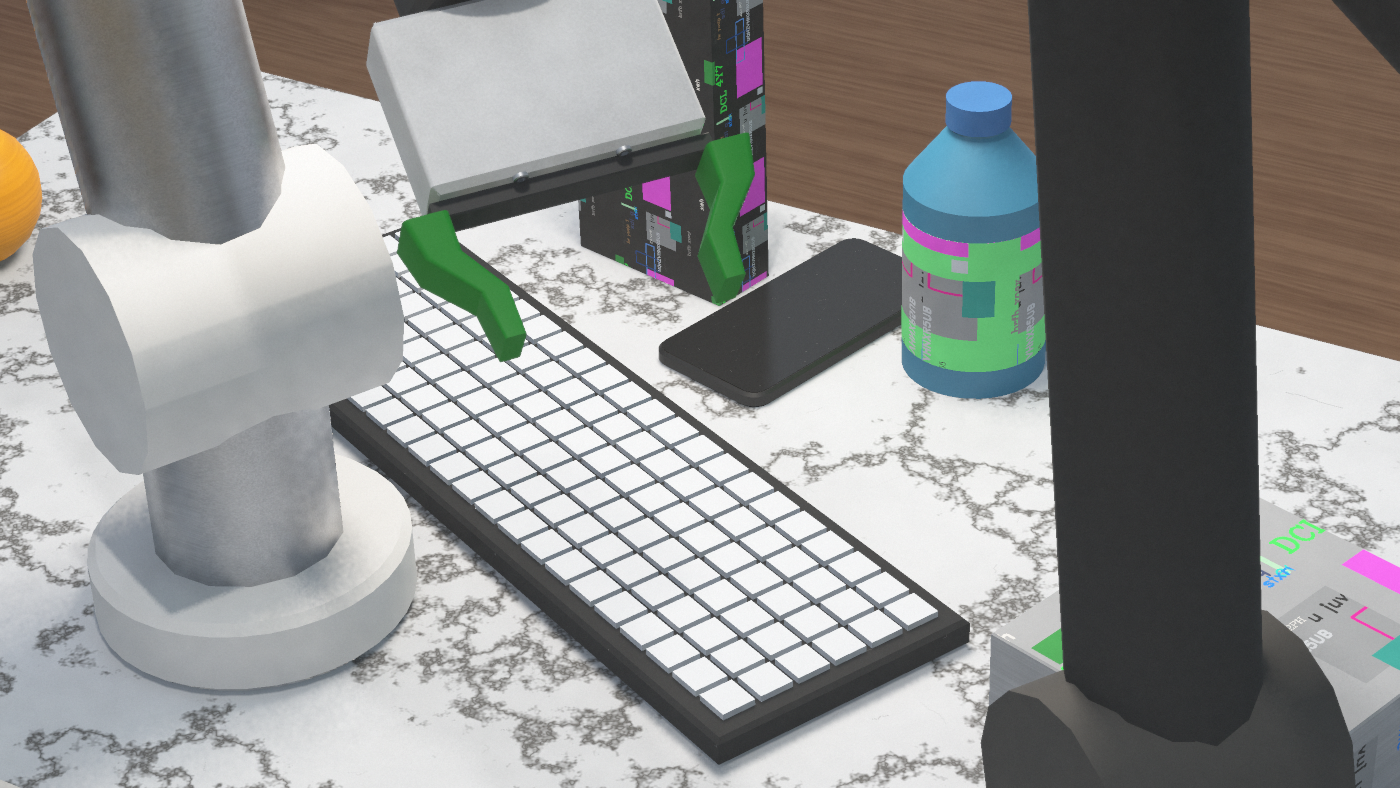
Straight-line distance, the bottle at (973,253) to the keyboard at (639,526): 0.7 ft.
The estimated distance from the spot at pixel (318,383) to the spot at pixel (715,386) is 0.9 ft.
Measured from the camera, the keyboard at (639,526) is 4.3 ft away.
